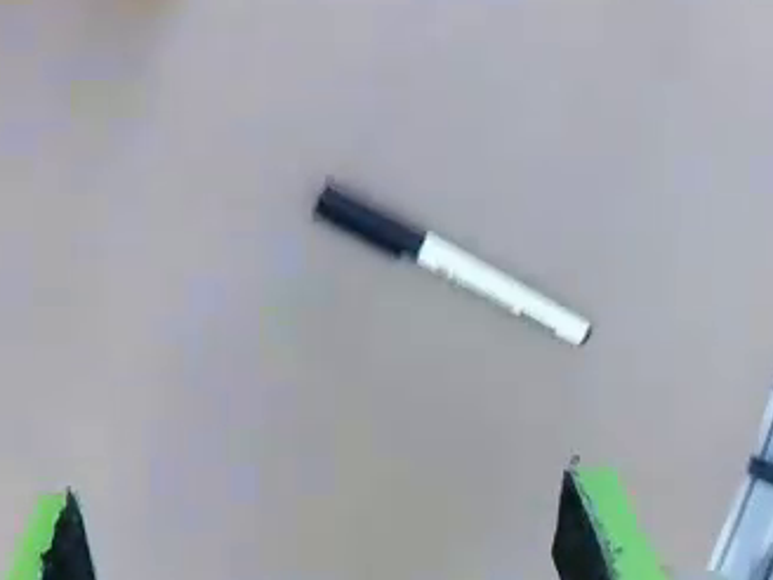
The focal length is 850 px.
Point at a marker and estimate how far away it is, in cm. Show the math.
Location: (340, 208)
Opposite edges: (318, 197), (588, 332)
Size in the image = sqrt((588 - 318)**2 + (332 - 197)**2) = 302 px
Actual size ~ 13.8 cm
Distance from the camera = focal length * actual size / size in the image = 850 * 13.8 / 302 = 38.8 cm
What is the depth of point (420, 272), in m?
0.378
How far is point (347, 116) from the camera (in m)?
0.374
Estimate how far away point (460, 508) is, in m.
0.386
